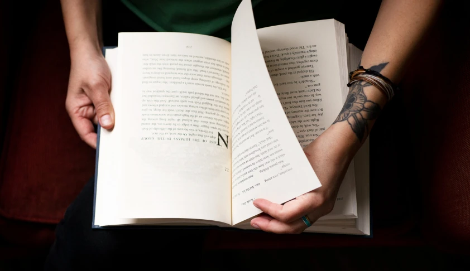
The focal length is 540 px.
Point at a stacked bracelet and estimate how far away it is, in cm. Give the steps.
Pixel: (374, 81)
Edges: (351, 71), (396, 90)
Apparent span = sqrt((396 - 351)**2 + (90 - 71)**2) = 49 px
Physical span ~ 5.8 cm
Distance = focal length * physical span / apparent span = 540 * 5.8 / 49 = 63.9 cm
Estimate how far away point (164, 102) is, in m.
0.687
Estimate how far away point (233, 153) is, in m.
0.671
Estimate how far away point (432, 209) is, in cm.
75.2
